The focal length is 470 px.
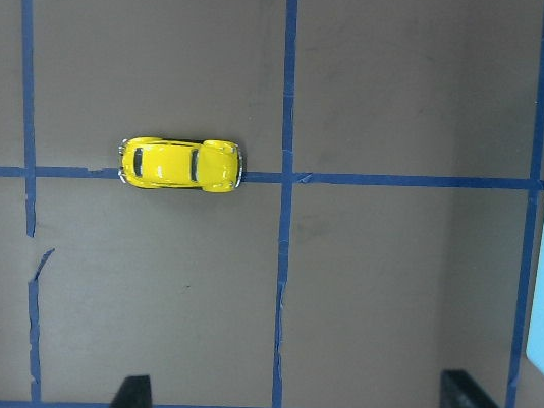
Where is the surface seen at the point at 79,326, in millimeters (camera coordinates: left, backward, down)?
(192, -467, 123)

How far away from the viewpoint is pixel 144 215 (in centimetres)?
45.8

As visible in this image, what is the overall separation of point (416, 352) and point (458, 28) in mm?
314

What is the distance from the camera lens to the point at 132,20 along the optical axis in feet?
1.43

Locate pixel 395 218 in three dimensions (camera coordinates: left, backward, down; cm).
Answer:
(-12.0, -46.3, 1.4)

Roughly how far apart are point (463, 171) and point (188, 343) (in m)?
0.32

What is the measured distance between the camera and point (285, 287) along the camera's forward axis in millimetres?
468

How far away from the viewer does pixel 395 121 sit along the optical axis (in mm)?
453

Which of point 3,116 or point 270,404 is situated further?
point 270,404

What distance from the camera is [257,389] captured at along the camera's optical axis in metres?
0.48

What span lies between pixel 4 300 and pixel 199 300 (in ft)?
0.64

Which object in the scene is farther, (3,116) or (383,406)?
(383,406)

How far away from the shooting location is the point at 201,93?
44.6 cm

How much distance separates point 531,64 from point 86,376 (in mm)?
529

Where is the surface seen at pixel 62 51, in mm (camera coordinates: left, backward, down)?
(195, -438, -143)

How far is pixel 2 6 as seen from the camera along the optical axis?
433 mm

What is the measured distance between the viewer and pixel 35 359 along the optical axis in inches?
18.49

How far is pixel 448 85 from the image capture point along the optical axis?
0.45m

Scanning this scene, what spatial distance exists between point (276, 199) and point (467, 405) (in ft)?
1.12

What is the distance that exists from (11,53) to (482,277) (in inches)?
19.67
